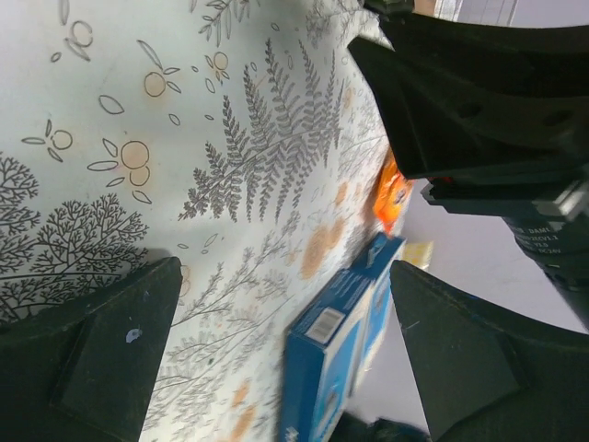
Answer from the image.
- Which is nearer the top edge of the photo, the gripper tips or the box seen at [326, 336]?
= the gripper tips
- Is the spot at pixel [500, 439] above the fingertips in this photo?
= no
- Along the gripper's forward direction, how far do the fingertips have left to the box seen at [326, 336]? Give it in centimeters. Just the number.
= 3.2
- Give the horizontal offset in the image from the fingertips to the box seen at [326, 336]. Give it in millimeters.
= right 32
